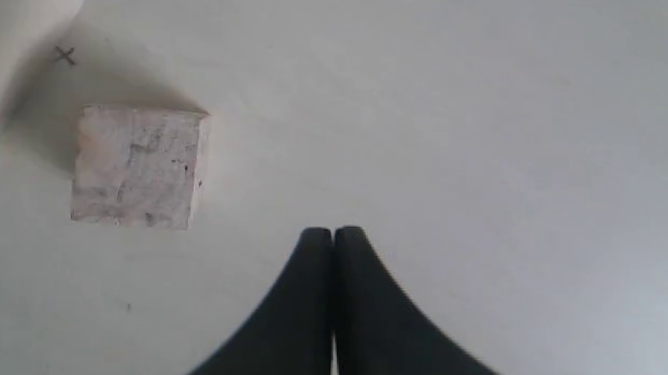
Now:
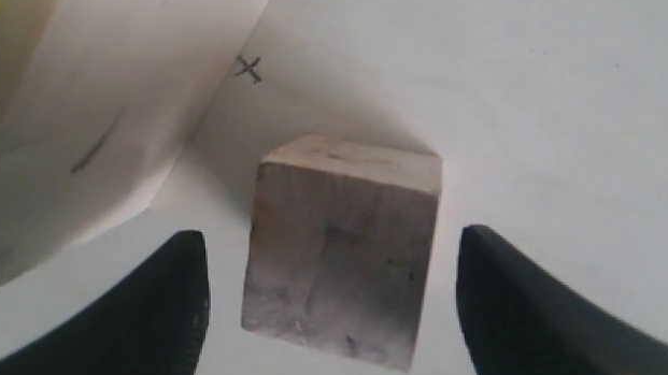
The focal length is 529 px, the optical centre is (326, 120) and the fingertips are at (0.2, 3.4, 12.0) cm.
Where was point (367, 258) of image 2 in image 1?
[157, 161]
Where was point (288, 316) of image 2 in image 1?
[105, 205]
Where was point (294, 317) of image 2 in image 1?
[109, 206]
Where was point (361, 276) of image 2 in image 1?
[154, 173]
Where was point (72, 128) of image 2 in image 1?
out of view
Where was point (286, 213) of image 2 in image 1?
[103, 137]
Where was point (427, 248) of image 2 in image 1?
[195, 149]
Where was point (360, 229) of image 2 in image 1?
[153, 143]
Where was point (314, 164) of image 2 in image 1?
[120, 106]
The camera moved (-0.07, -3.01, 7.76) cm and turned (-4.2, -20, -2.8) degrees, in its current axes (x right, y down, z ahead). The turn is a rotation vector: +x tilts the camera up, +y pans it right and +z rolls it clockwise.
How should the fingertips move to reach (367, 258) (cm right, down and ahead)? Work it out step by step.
Same point in image 1: (157, 161)
Lens distortion: small
With the camera's turn undone = (157, 161) rotated by (4.2, 20, 2.8) degrees = (347, 117)
Shift in y = 117 - 258 = -141 px
Pixels from centre = 117 - 120 = -3 px
Depth = (focal length * move down - pixels from centre * move ahead) / shift = (529 * (-3.01) - (-3) * 7.76) / (-141) = (-1592.29 - (-23.28)) / (-141) = -1569.01 / (-141) = 11.1 cm
Right of the camera = (x - centre x) * depth / focal length = (367 - 326) * 11.1 / 529 = 0.9 cm
Down from the camera = (y - centre y) * depth / focal length = (258 - 120) * 11.1 / 529 = 2.9 cm
Offset = (right, down, depth) - fingertips = (0.9, 2.9, 11.1) - (0.2, 3.4, 12.0) = (0.7, -0.5, -0.9) cm
If I closed now, would that point be between the fingertips? yes
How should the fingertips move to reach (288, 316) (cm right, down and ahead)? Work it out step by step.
Same point in image 1: (105, 205)
Lens distortion: small
With the camera's turn undone = (105, 205) rotated by (4.2, 20, 2.8) degrees = (300, 155)
Shift in y = 155 - 316 = -161 px
Pixels from centre = 155 - 120 = 35 px
Depth = (focal length * move down - pixels from centre * move ahead) / shift = (529 * (-3.01) - 35 * 7.76) / (-161) = (-1592.29 - 271.6) / (-161) = -1863.89 / (-161) = 11.6 cm
Right of the camera = (x - centre x) * depth / focal length = (288 - 326) * 11.6 / 529 = -0.8 cm
Down from the camera = (y - centre y) * depth / focal length = (316 - 120) * 11.6 / 529 = 4.3 cm
Offset = (right, down, depth) - fingertips = (-0.8, 4.3, 11.6) - (0.2, 3.4, 12.0) = (-1.0, 0.9, -0.4) cm
If I closed now, would that point be between the fingertips? yes
